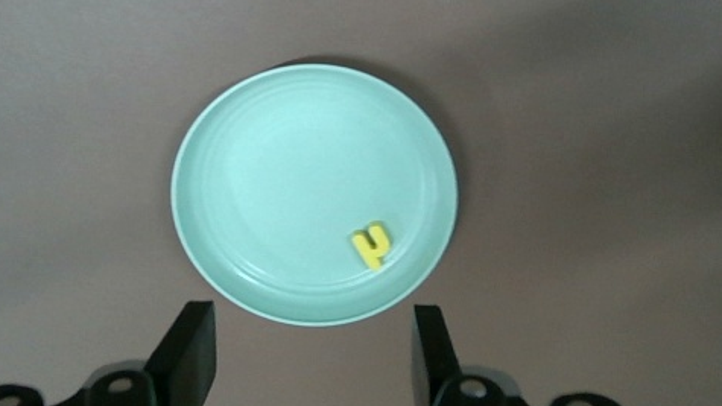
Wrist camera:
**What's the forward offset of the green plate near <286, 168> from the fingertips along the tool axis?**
In the pointing direction, the distance still to close between the jaws and the green plate near <286, 168> is 26.6 cm.

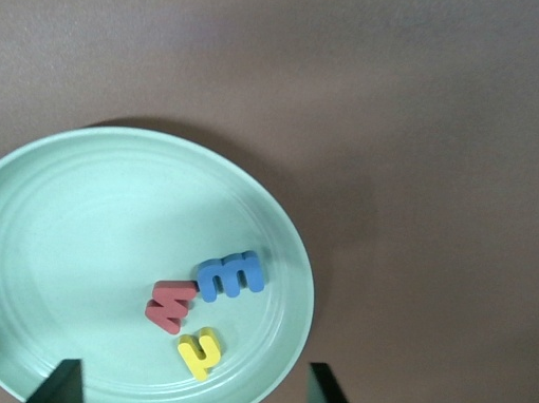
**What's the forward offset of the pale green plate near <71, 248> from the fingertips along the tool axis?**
In the pointing direction, the distance still to close between the jaws and the pale green plate near <71, 248> is 7.3 cm.

